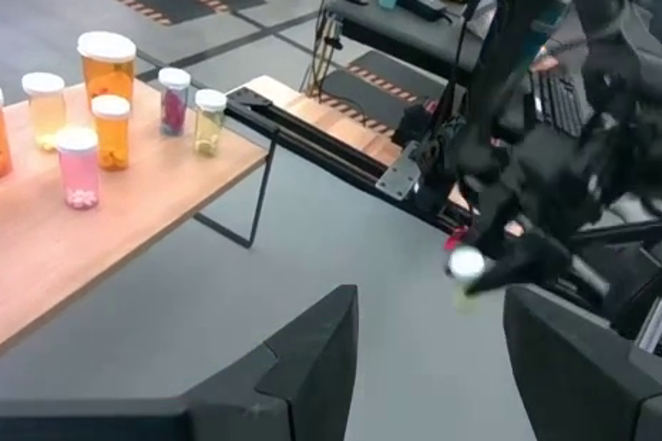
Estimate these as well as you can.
lateral delta fingertips to the white cap at x=107, y=47
Give it in cm.
Answer: 26.9cm to the left.
Tell me how far the end effector's fingertips are from the small yellow bottle at x=43, y=84. Give it in cm.
Answer: 39.5cm.
how far is the small pink bottle at x=76, y=140 off the gripper centerline, left or right (cm)?
Answer: 23.6cm to the left.
find the forward offset of the small pink bottle at x=76, y=140 from the fingertips along the gripper's axis
Give it in cm.
Answer: 22.9cm.
